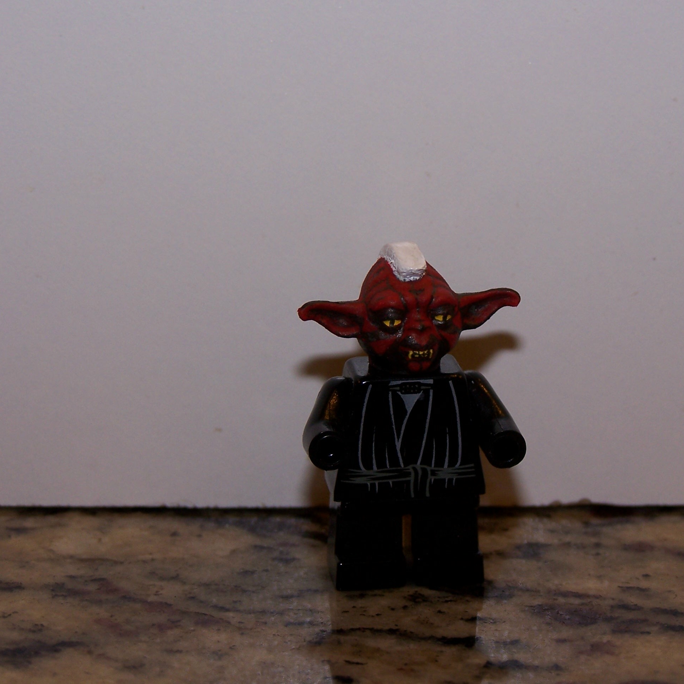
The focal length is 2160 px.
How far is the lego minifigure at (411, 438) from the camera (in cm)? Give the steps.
Endpoints: (405, 243), (420, 583)
True span ≈ 3.5 cm
Span in the image = √((420 - 405)² + (583 - 243)²) = 340 px
Distance from the camera = focal length × true span / span in the image = 2160 × 3.5 / 340 = 22.2 cm
